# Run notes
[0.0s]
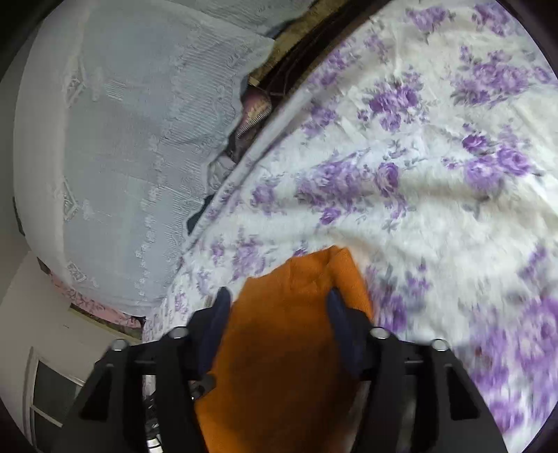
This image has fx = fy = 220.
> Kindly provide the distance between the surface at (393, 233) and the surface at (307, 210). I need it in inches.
3.6 inches
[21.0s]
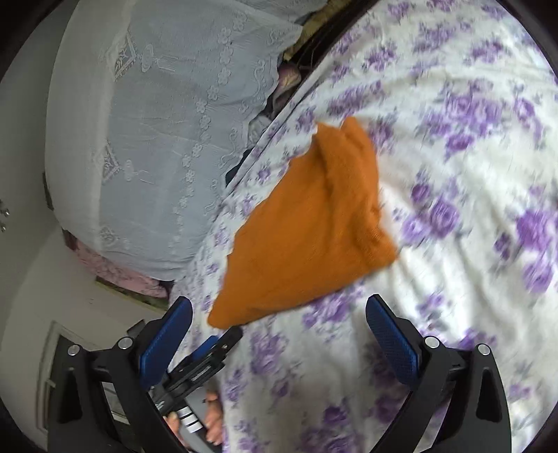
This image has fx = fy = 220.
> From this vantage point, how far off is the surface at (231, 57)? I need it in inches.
15.7 inches
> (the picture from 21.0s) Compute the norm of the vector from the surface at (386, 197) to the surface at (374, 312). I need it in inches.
3.4 inches
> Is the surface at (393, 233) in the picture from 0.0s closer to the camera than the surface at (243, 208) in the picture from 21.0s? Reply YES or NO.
YES
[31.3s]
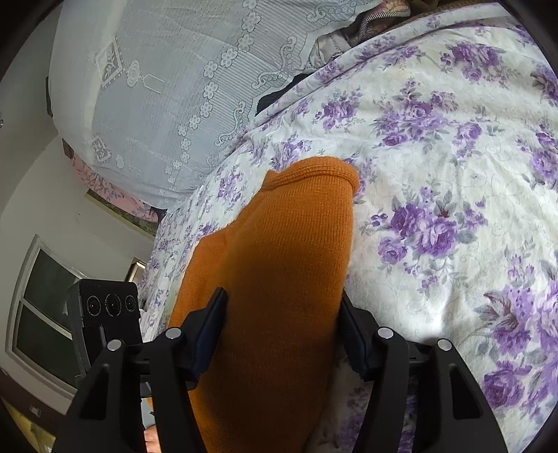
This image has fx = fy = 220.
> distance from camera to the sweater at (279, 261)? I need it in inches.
4.0 inches
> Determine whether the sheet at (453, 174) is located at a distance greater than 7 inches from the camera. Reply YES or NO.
NO
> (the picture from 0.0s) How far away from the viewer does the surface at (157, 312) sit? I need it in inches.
31.9 inches
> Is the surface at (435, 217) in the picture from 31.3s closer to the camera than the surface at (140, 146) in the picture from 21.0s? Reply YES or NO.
YES
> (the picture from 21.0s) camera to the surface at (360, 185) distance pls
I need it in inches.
5.8 inches
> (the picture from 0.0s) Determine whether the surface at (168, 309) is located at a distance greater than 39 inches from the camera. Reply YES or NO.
NO
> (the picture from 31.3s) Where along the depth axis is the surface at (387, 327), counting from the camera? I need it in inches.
3.3 inches
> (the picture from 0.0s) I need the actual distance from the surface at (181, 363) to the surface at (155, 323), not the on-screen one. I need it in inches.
41.1 inches
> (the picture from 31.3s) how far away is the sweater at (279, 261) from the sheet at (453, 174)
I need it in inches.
4.2 inches
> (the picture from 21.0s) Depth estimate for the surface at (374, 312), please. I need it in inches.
3.8 inches
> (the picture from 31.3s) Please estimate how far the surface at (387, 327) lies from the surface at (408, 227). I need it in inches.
2.1 inches
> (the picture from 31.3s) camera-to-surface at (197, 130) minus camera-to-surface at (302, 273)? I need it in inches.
18.0 inches
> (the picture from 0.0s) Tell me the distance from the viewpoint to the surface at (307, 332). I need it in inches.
4.8 inches
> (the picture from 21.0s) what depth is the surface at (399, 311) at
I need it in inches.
3.8 inches
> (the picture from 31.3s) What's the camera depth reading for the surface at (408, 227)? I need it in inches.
3.9 inches
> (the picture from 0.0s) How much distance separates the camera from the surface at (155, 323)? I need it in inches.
33.5 inches
